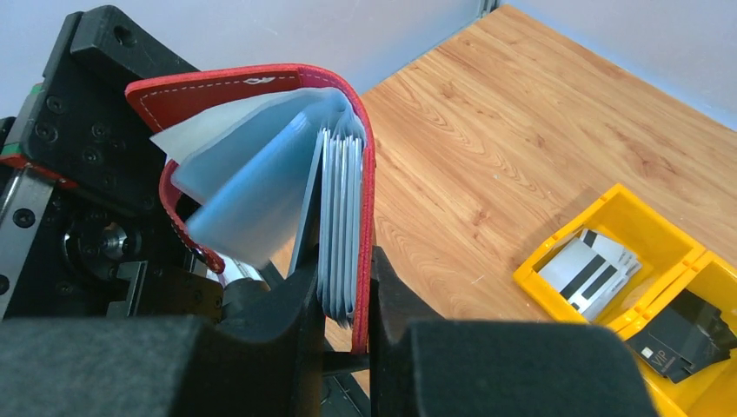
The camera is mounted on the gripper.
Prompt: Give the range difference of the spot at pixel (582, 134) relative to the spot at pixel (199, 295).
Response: ~17.7 inches

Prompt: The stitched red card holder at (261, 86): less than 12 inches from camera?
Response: yes

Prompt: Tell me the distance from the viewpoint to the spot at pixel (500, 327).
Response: ~1.3 inches

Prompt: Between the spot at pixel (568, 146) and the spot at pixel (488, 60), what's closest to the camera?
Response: the spot at pixel (568, 146)

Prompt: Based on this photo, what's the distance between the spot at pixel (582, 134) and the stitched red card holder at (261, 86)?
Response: ~25.1 inches

